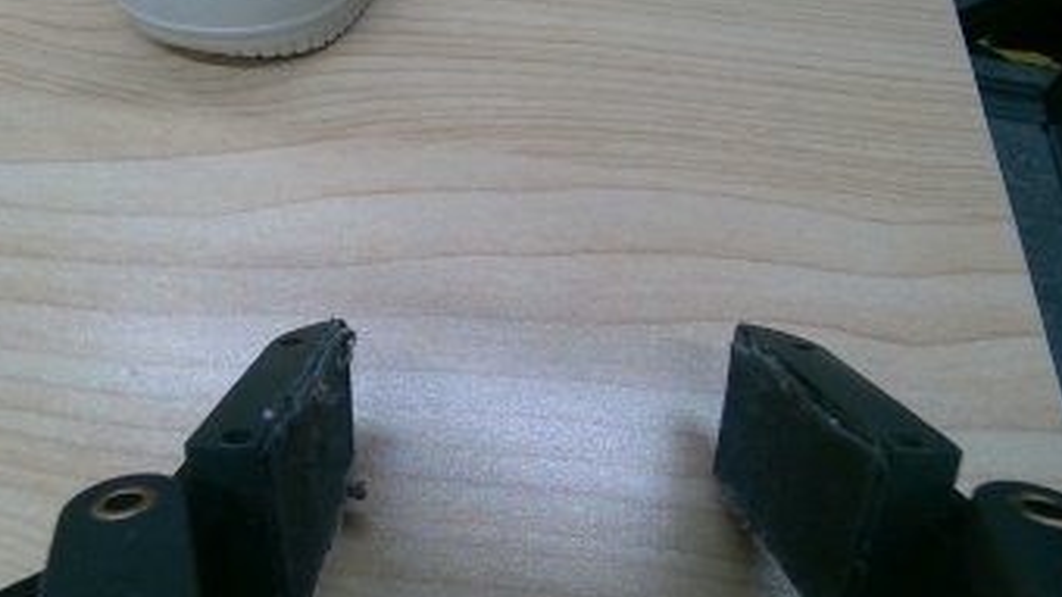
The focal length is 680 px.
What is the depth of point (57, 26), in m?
0.16
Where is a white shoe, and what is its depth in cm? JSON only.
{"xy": [238, 14], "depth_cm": 13.8}
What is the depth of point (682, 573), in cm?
9.8
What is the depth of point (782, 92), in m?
0.15
